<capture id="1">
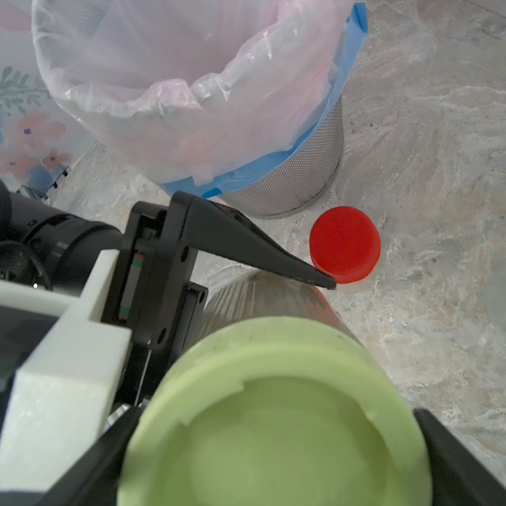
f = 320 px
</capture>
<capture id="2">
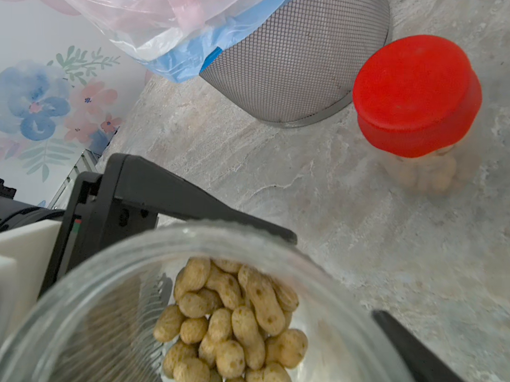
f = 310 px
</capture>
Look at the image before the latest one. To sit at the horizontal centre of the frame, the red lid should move left.
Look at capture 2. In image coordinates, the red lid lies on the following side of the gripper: right.
